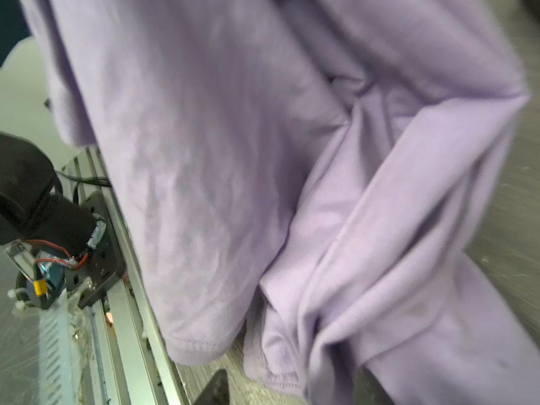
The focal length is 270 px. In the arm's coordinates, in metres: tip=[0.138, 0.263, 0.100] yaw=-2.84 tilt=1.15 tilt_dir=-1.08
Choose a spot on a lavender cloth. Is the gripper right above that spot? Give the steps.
Lavender cloth: pixel (299, 121)
Where the gripper would land: (324, 388)
Error right in the picture ≈ 0.011 m, after correcting for the viewing angle (in raw pixels, the point is left of the landing spot)
Error up in the picture ≈ 0.107 m
Picture right, in the arm's axes = (cos(yaw), sin(yaw)) = (cos(-2.84), sin(-2.84)) = (-0.955, -0.297)
Picture up, in the arm's axes = (-sin(yaw), cos(yaw)) = (0.297, -0.955)
Move = error right × picture right + error up × picture up = 0.011 × (-0.955, -0.297) + 0.107 × (0.297, -0.955) = (0.021, -0.105) m
Target = tip + move = (0.138, 0.263) + (0.021, -0.105) = (0.159, 0.158) m
Length of the move = √(0.021² + (-0.105)²) = 0.107 m
Lined up (within 0.02 m)? 0.107 ≥ 0.02, so no
